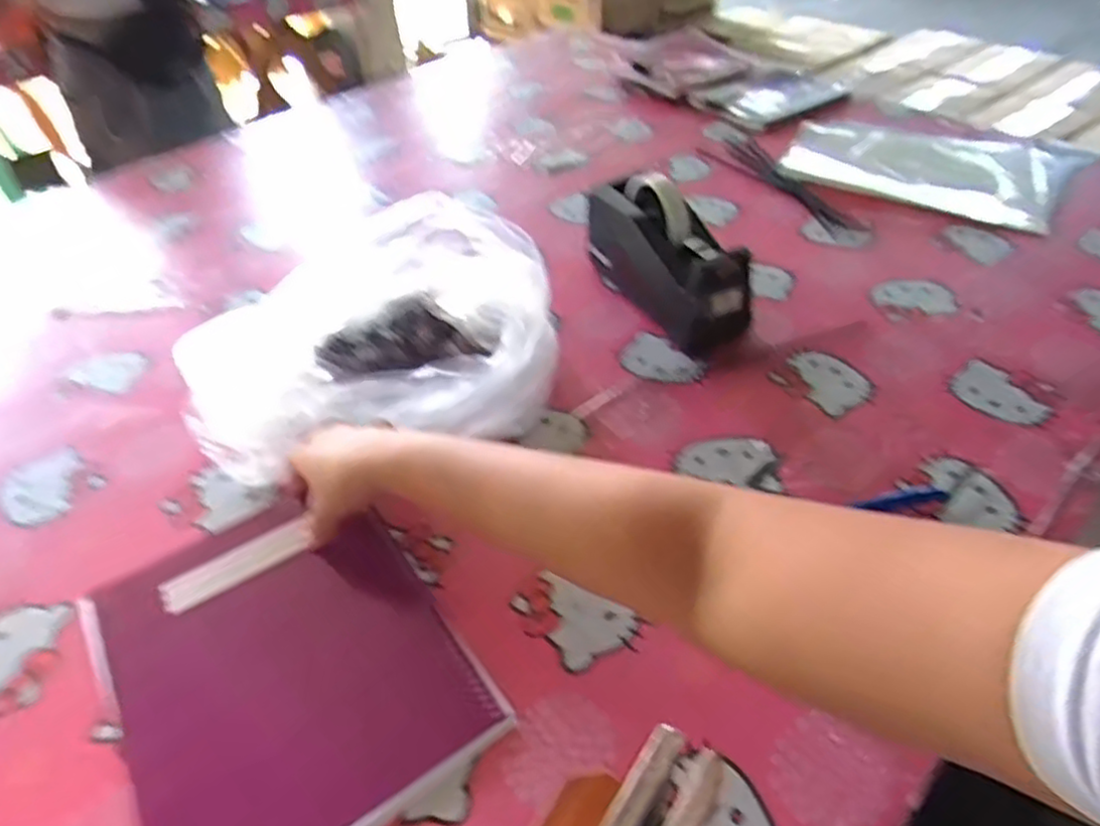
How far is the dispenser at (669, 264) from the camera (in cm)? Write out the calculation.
Edge pixels: (591, 190), (745, 331)
Real size ~ 21.1 cm
Size in pixels = sqrt((745 - 591)**2 + (331 - 190)**2) = 209 px
Focal length ~ 700 px
Distance = focal length * real size / size in pixels = 700 * 21.1 / 209 = 70.7 cm
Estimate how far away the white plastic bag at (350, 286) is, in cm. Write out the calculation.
Edge pixels: (177, 370), (552, 296)
Real size ~ 35.6 cm
Size in pixels = sqrt((552 - 177)**2 + (370 - 296)**2) = 382 px
Distance = focal length * real size / size in pixels = 700 * 35.6 / 382 = 65.2 cm
